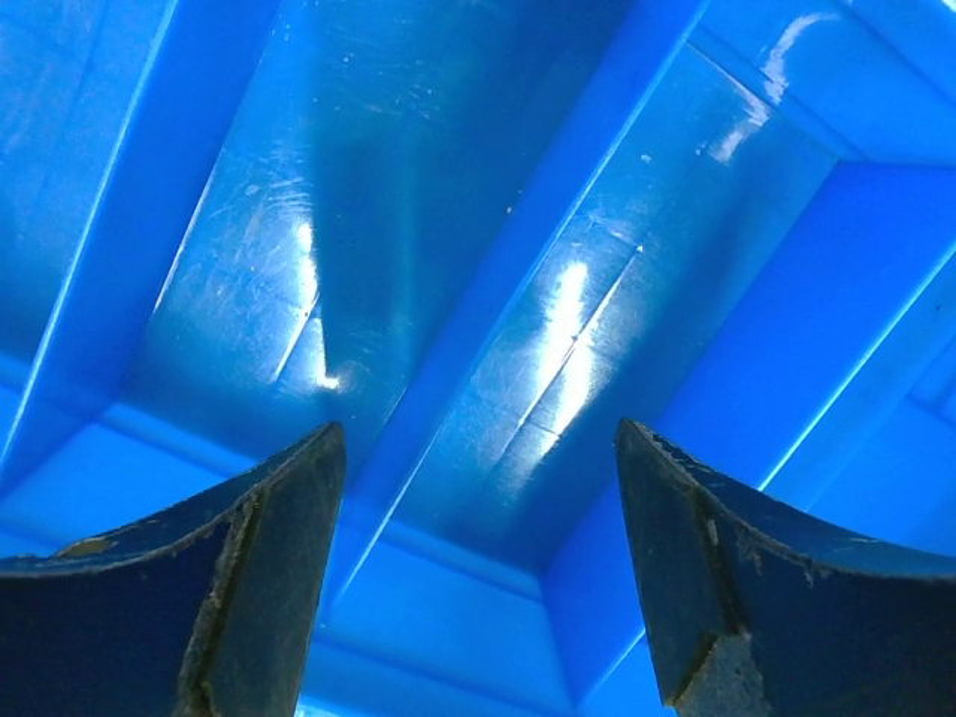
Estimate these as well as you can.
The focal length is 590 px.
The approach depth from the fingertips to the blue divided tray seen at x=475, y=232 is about 0.064 metres.
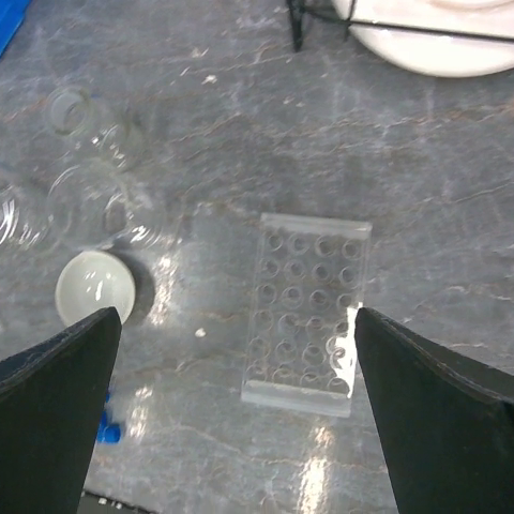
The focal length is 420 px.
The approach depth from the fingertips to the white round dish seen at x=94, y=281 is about 0.119 metres.
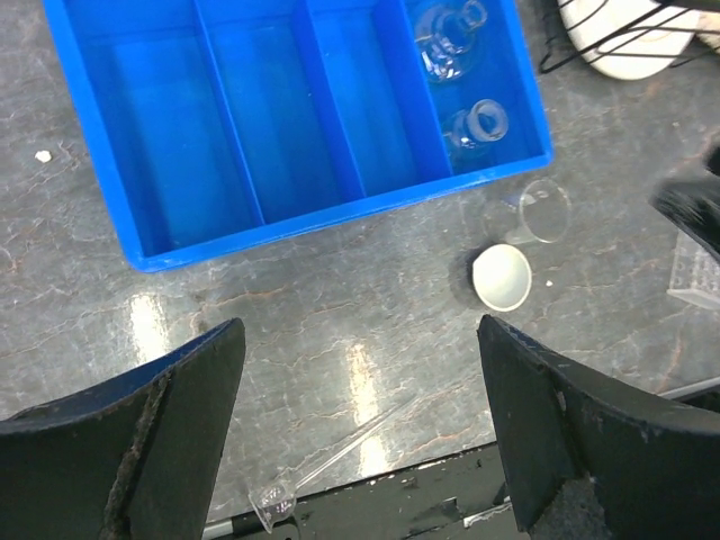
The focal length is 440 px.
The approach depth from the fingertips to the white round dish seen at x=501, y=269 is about 0.201 metres.
